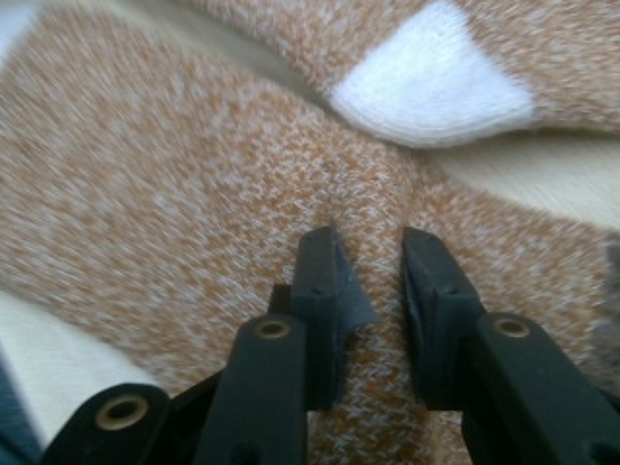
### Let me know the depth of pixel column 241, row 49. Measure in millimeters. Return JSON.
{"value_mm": 141}

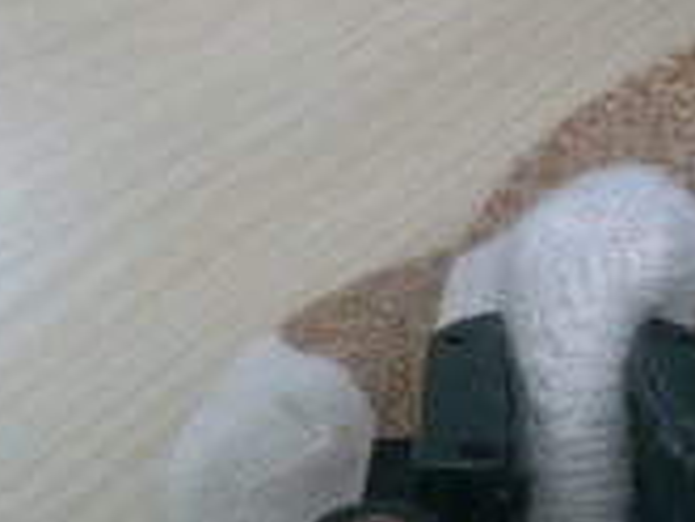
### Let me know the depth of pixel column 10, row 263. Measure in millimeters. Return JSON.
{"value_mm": 270}

